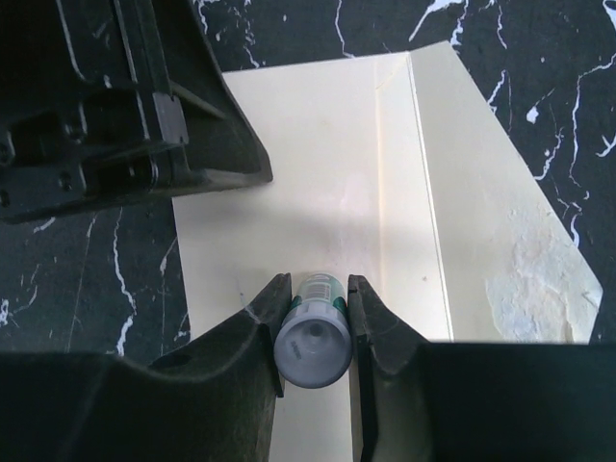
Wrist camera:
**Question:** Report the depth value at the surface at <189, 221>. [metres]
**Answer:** 0.18 m from the camera.

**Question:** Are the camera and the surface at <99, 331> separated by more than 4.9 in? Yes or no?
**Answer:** yes

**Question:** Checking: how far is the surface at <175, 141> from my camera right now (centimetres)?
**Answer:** About 8 cm from the camera.

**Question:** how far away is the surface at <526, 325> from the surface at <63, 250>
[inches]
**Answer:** approx 8 in

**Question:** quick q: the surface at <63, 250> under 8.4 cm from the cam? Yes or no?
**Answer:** no

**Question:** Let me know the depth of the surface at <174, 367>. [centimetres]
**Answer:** Close to 7 cm.

